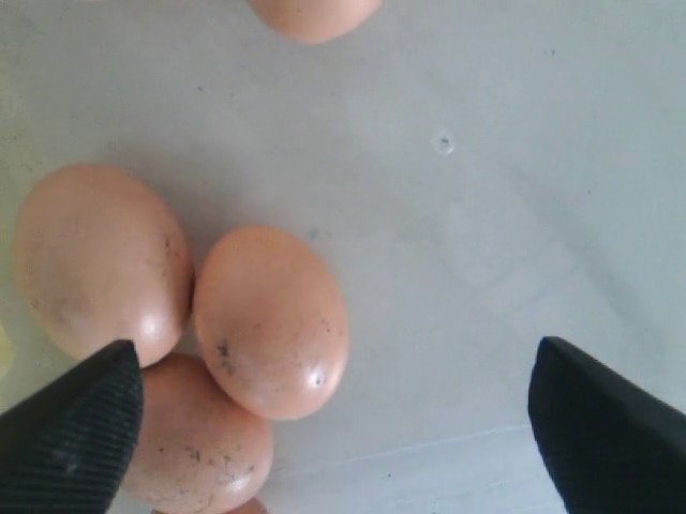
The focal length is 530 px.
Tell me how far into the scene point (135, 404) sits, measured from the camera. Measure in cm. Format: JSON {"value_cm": 11.6}
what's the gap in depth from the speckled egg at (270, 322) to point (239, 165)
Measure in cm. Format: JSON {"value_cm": 3.0}
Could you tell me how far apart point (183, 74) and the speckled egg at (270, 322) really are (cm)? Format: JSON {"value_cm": 7.7}
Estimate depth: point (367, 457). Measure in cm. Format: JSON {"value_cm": 20.0}
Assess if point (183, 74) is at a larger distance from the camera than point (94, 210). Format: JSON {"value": true}
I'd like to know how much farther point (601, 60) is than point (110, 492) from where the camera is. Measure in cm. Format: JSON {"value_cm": 5.6}
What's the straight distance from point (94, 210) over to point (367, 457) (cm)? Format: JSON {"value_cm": 13.3}
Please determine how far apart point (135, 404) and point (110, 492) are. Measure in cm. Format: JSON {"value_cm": 1.8}
